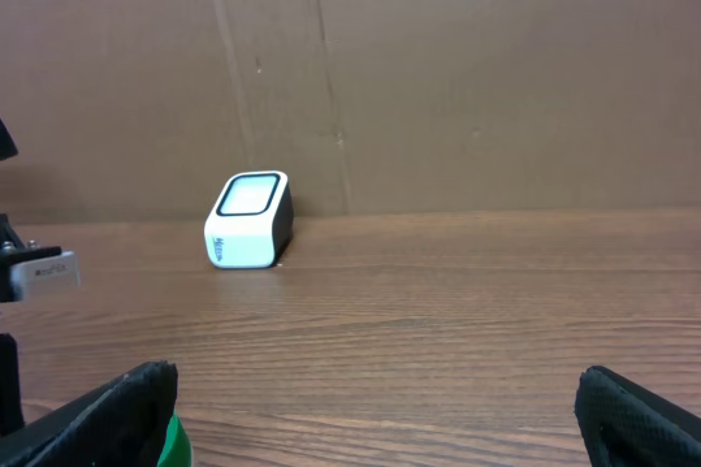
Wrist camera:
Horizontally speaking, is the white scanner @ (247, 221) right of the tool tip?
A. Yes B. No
B.
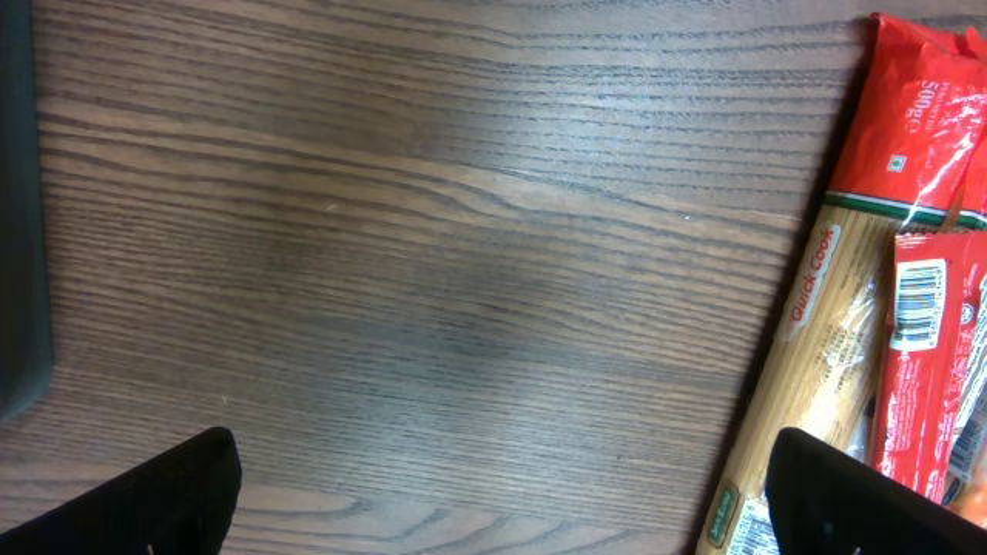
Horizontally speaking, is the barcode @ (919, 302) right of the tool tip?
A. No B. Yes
B.
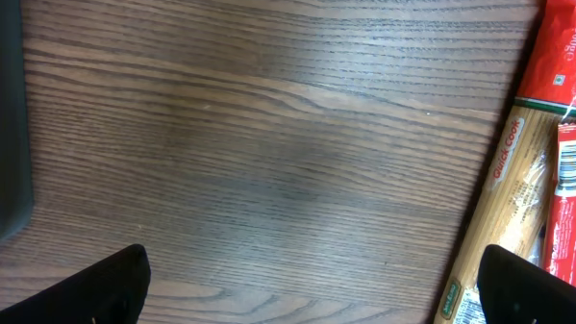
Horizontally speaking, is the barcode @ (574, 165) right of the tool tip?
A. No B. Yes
B.
